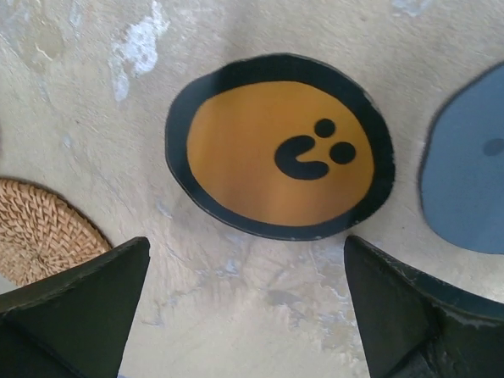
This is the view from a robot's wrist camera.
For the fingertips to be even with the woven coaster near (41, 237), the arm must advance 2.2 cm.
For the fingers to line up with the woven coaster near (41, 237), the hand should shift 11.7 cm left.
